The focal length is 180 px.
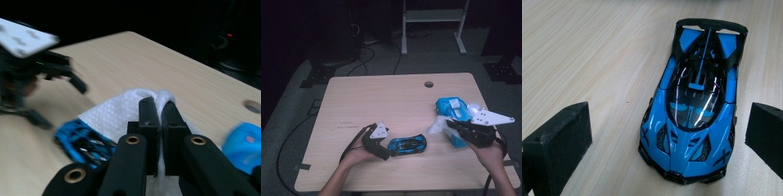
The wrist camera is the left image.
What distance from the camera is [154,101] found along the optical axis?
9.4 cm

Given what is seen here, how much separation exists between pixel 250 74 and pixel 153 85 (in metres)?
1.635

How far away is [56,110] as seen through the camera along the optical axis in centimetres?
36.3

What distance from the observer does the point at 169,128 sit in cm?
7.1

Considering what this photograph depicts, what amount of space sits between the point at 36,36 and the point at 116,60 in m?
0.302

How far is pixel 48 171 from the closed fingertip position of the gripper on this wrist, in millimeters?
230

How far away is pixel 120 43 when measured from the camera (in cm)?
63.2

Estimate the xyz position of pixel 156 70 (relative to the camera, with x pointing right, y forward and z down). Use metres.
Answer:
(0.073, 0.499, -0.077)

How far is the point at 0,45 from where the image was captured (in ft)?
0.742

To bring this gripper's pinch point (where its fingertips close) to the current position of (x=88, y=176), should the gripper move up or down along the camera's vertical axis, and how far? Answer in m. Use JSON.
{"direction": "down", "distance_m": 0.017}

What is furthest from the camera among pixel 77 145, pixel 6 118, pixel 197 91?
pixel 197 91

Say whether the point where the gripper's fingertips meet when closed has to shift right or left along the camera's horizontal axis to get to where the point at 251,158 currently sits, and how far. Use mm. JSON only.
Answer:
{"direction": "right", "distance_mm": 138}

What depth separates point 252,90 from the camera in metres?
0.449

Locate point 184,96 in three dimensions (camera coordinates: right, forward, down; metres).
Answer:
(0.129, 0.415, -0.003)

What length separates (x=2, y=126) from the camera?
32.6 centimetres

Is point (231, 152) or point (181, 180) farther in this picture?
point (231, 152)

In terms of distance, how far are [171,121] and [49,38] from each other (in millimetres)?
248

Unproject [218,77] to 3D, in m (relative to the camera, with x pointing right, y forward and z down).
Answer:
(0.247, 0.490, -0.059)

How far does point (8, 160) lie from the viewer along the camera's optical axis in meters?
0.278

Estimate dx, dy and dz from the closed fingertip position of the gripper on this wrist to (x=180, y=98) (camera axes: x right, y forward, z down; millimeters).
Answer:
(105, 299, -6)

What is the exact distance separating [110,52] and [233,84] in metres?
0.374

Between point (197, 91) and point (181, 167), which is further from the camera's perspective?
point (197, 91)

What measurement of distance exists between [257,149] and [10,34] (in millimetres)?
347

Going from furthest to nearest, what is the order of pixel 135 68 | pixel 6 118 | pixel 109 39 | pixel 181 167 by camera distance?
pixel 109 39 > pixel 135 68 > pixel 6 118 > pixel 181 167

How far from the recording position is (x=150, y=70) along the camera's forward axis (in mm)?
498

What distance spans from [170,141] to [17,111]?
0.247 m

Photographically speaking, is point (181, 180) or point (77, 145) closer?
point (181, 180)
